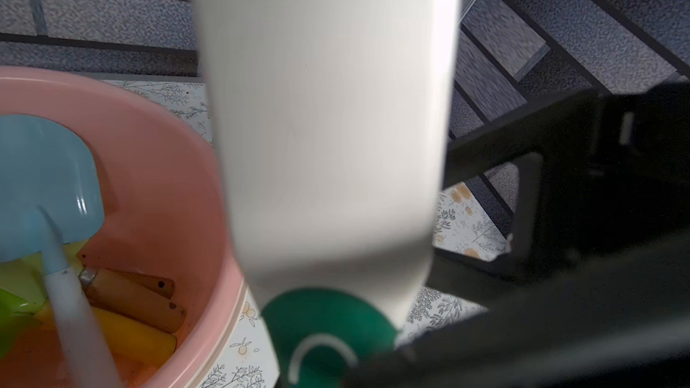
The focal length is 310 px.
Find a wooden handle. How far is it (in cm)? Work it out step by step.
Location: (122, 295)
Endpoints: (92, 281), (181, 324)
Size in pixels = √((181 - 92)² + (324 - 281)²) = 99 px
Physical size ≈ 7.4 cm
Depth = focal length × physical size / size in pixels = 310 × 7.4 / 99 = 23.2 cm
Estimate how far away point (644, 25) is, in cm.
51.2
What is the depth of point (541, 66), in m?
0.634
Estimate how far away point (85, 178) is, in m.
0.219
